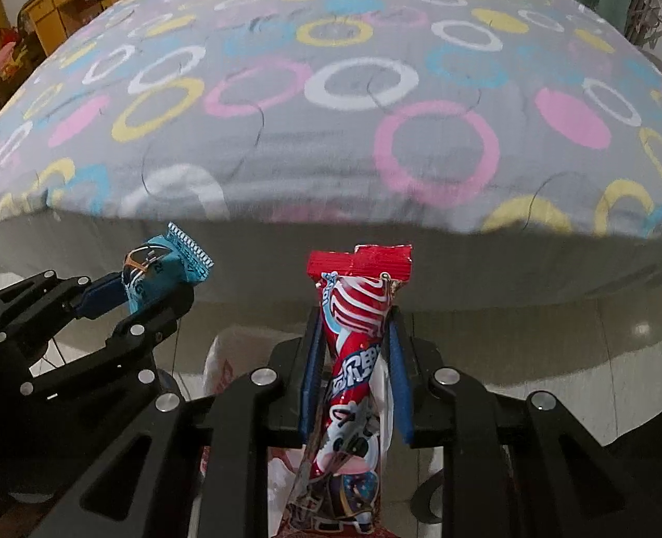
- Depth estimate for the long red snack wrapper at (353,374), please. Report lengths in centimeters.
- 9.4 cm.
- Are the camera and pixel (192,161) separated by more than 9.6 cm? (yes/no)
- Yes.
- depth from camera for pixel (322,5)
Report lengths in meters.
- 0.384 m.
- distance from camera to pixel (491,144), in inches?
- 8.5 in.
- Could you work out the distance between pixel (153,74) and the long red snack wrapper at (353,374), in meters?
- 0.429 m.
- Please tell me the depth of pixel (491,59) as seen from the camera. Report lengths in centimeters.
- 28.6 cm.
